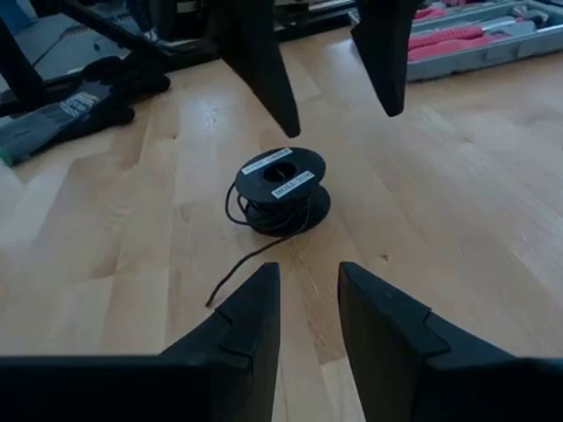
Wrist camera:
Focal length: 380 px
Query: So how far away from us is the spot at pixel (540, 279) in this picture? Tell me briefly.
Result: Roughly 21 centimeters from the viewpoint.
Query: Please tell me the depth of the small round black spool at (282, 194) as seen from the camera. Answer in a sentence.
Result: That's 26 centimeters.
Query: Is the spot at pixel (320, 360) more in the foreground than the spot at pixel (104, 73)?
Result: yes
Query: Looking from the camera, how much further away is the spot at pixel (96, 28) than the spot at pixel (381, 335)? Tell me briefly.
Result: 51 centimeters farther.
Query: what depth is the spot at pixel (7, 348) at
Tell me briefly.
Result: 24 centimeters from the camera.
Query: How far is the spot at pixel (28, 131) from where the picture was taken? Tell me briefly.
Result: Approximately 48 centimeters.
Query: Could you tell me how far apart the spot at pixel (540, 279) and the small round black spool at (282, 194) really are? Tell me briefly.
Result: About 16 centimeters apart.
